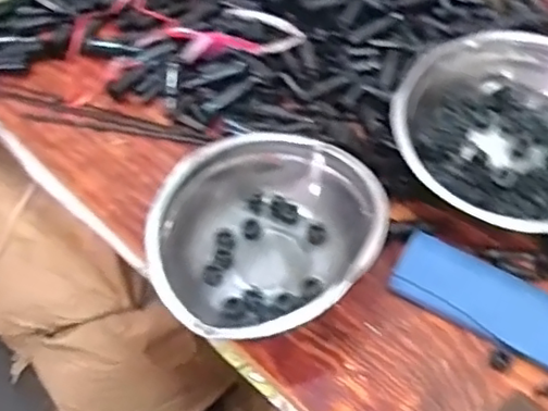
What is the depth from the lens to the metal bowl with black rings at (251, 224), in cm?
57.4
